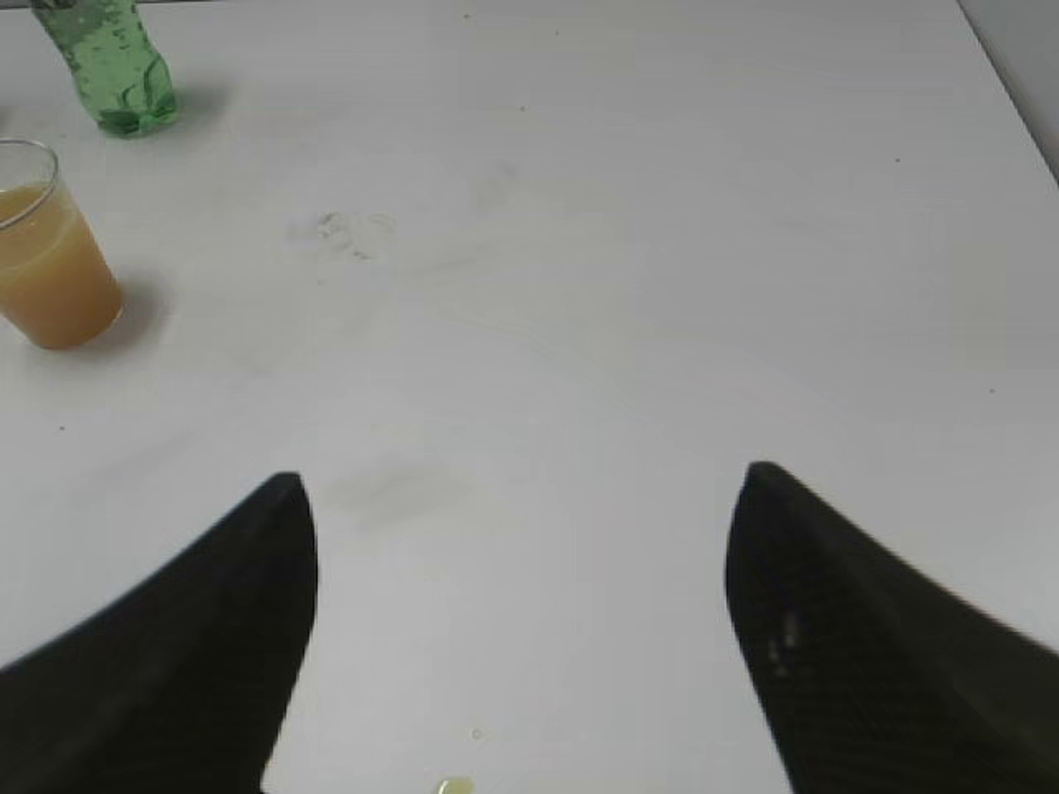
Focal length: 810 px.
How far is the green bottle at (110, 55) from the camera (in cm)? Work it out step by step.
Actual size ≈ 5.2 cm
Opposite edges: (73, 74), (147, 38)
Size in pixels = sqrt((147 - 73)^2 + (74 - 38)^2) = 82 px
Depth = focal length * actual size / size in pixels = 810 * 5.2 / 82 = 51.4 cm
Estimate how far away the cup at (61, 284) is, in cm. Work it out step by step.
Actual size ≈ 9.0 cm
Opposite edges: (61, 176), (61, 348)
Size in pixels = 348 - 176 = 172 px
Depth = focal length * actual size / size in pixels = 810 * 9.0 / 172 = 42.4 cm
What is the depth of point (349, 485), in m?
0.378
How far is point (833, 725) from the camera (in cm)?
9.1
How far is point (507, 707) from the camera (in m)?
0.316
